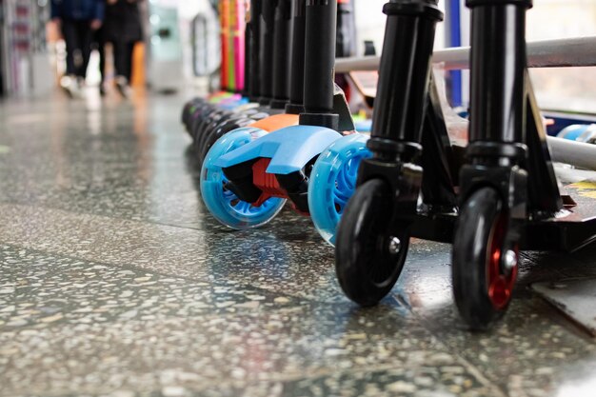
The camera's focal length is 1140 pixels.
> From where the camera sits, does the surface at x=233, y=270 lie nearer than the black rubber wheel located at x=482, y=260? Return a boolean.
False
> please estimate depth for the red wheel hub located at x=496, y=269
98.1 cm.
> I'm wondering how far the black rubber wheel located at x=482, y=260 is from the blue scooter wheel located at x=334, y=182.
24.8 cm.
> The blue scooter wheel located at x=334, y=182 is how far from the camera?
115.4 cm.
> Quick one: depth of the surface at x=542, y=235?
107.4 cm.
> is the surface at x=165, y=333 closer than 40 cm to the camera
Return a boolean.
False
